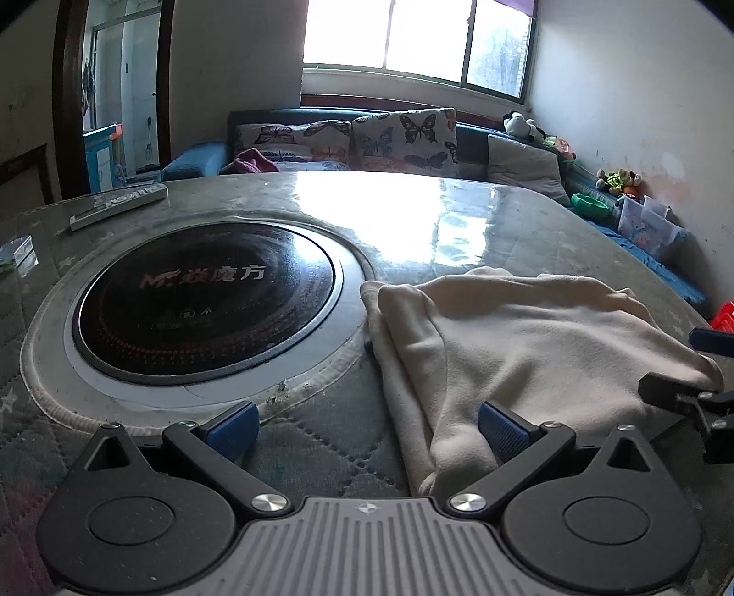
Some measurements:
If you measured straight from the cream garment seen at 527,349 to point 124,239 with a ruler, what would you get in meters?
0.403 meters
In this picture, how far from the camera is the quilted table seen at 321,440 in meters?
0.154 meters
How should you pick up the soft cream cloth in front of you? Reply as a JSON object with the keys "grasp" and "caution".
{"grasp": "pinch a raised fold of the fabric between the fingers and lift slowly", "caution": "avoid pressing down into the table or snagging the cover beneath"}
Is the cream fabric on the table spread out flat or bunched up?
It is loosely folded and bunched up rather than spread out flat.
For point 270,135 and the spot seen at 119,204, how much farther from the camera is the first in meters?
1.125 meters
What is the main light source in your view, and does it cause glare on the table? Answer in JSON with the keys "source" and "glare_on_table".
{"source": "bright window at the back of the room", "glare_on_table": true}
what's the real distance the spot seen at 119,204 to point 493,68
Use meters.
3.133 meters
